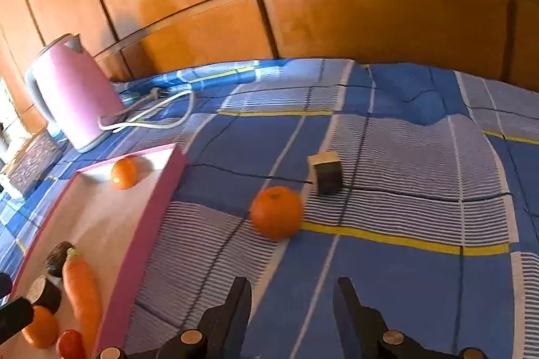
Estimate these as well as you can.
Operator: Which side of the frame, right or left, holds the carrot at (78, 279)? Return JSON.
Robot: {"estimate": "left"}
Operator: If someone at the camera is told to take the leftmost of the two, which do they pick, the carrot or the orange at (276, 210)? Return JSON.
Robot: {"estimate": "the carrot"}
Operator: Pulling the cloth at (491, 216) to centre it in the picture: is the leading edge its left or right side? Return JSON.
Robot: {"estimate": "left"}
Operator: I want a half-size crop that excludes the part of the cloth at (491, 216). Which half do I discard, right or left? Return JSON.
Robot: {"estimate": "right"}
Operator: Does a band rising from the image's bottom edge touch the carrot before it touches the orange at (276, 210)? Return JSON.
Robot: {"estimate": "yes"}
